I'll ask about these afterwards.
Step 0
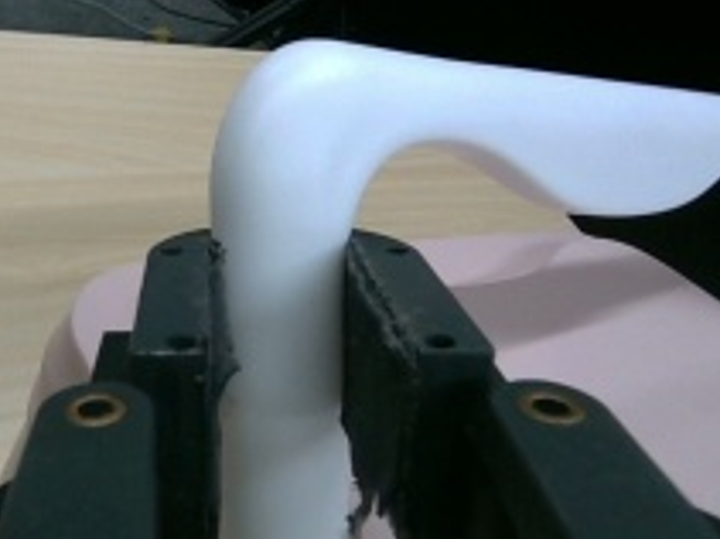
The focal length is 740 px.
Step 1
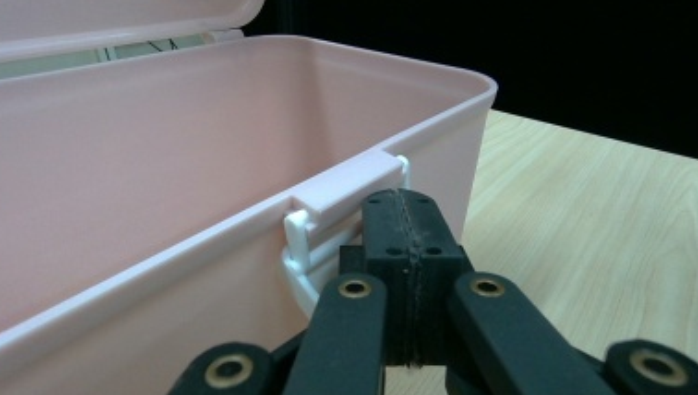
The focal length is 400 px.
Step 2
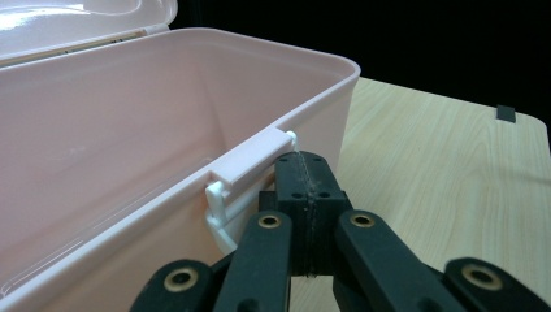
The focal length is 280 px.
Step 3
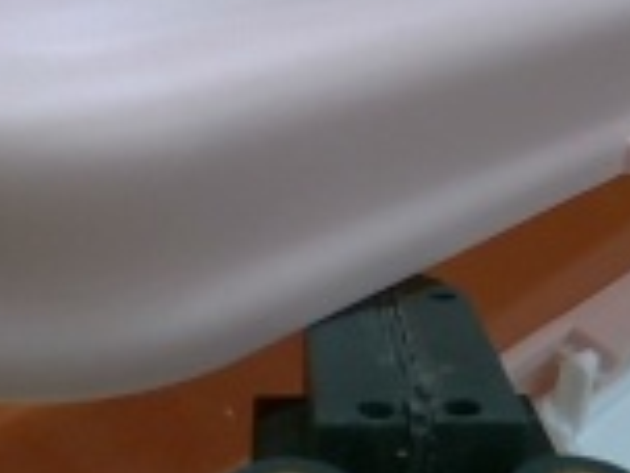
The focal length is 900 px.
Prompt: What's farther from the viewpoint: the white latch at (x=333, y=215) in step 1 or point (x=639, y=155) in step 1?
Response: point (x=639, y=155) in step 1

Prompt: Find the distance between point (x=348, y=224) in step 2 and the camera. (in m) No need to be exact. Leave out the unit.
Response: 0.07

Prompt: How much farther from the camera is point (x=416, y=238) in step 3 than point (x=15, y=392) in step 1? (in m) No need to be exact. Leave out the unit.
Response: 0.03

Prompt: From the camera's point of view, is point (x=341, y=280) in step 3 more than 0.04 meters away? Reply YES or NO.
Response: YES

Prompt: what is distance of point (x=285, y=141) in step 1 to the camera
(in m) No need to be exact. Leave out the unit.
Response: 0.28

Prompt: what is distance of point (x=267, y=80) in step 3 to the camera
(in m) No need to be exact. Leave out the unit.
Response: 0.08

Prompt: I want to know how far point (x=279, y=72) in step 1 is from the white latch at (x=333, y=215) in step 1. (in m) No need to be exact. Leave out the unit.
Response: 0.20

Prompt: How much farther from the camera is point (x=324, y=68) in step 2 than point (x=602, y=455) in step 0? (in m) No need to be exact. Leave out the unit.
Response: 0.12

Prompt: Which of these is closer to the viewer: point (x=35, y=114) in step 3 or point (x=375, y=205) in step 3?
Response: point (x=35, y=114) in step 3

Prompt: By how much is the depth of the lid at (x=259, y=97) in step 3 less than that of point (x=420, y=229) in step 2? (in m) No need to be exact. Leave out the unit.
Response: 0.15

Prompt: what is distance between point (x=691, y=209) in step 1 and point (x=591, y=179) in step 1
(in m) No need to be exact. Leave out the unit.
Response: 0.08

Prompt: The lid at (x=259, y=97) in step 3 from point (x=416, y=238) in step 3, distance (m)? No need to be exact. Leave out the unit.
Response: 0.03

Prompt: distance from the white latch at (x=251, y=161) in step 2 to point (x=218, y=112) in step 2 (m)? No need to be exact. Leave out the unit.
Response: 0.20

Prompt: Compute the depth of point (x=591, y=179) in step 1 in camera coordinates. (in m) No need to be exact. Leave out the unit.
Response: 0.35

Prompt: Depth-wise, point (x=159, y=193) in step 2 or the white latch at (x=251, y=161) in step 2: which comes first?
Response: white latch at (x=251, y=161) in step 2

